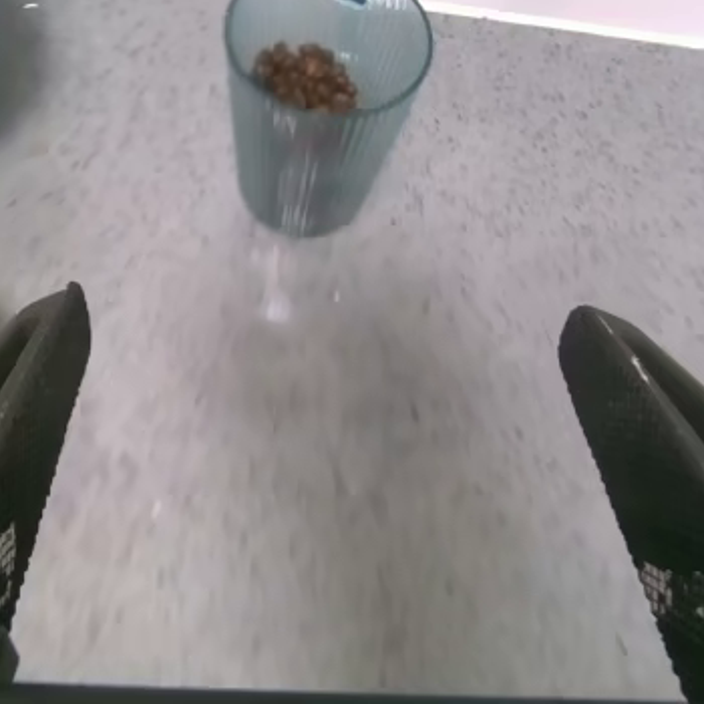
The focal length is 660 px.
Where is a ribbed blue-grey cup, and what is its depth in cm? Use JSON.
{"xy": [310, 151], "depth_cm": 27.0}
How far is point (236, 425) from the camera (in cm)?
31.4
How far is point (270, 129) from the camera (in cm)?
26.7
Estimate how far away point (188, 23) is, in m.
0.40
